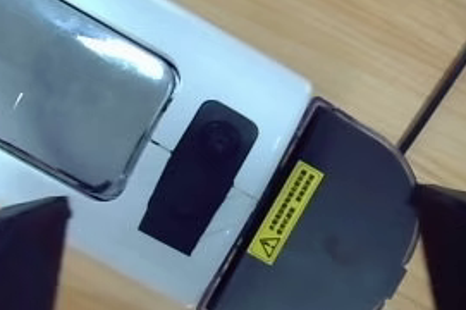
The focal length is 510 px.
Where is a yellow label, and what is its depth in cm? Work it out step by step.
Location: (303, 181)
Opposite edges: (258, 259), (310, 168)
Apparent size = √((310 − 258)² + (259 − 168)²) = 105 px
Actual size ≈ 4.4 cm
Distance from the camera = focal length × actual size ÷ apparent size = 510 × 4.4 ÷ 105 = 21.4 cm
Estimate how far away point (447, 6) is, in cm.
37.8
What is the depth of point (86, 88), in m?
0.160
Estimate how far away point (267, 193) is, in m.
0.217
